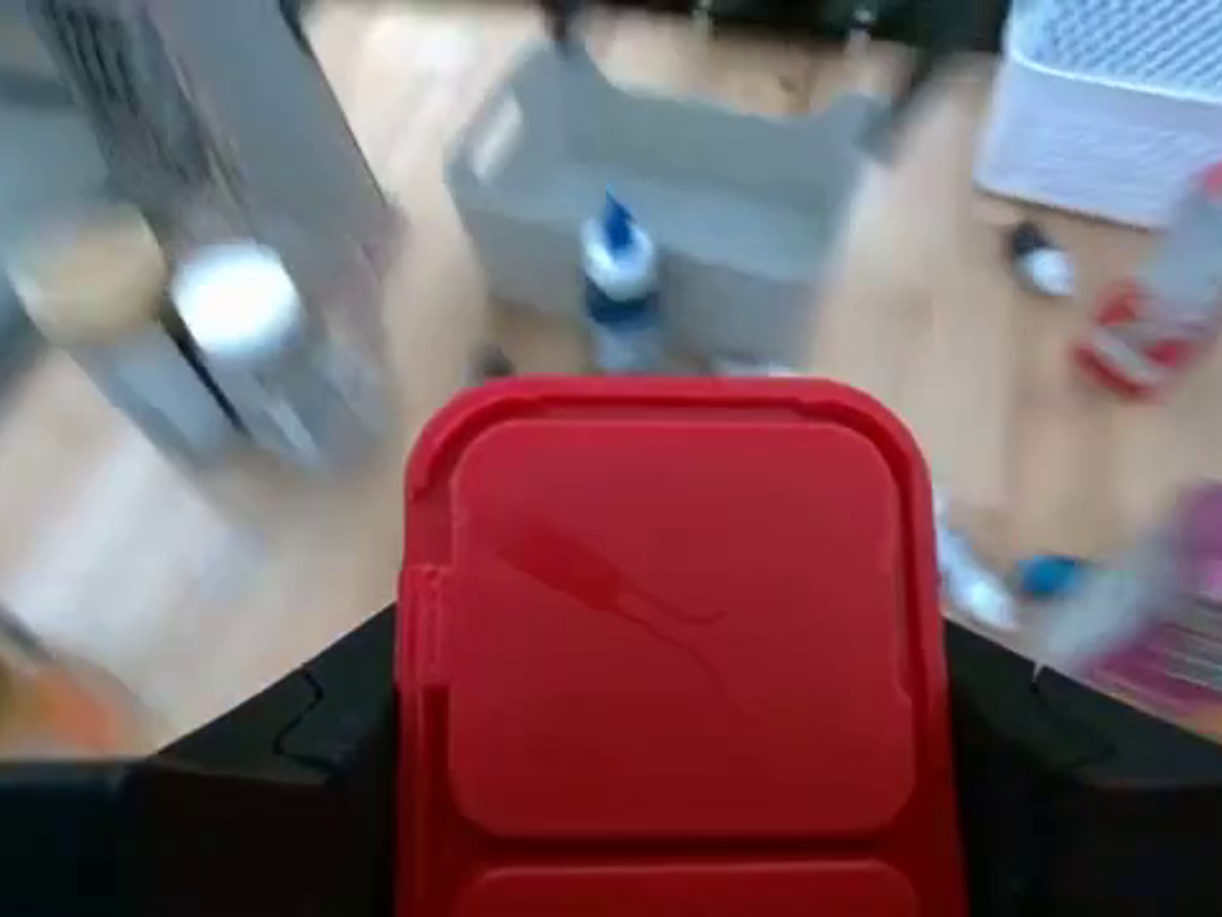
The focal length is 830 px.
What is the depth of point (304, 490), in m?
0.406
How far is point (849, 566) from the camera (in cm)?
6.8
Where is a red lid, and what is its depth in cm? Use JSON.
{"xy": [668, 612], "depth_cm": 6.7}
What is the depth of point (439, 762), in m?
0.068
